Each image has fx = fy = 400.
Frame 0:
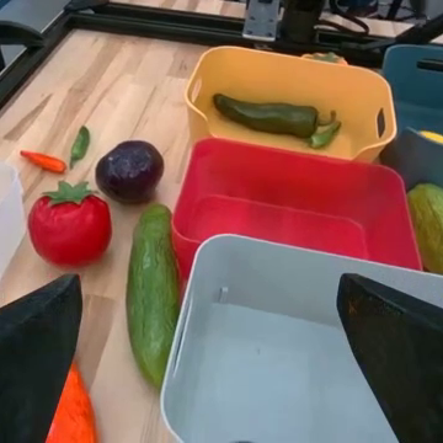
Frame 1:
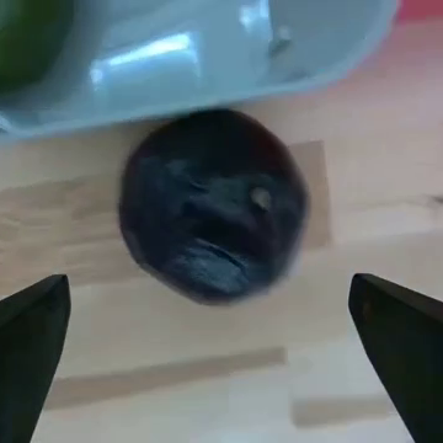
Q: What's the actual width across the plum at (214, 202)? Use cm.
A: Approximately 6 cm
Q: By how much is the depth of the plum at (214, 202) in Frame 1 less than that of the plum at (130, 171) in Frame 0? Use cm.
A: 25 cm
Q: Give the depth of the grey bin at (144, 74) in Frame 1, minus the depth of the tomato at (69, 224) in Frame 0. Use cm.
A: -15 cm
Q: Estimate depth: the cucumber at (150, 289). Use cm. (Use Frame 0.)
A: Approximately 29 cm
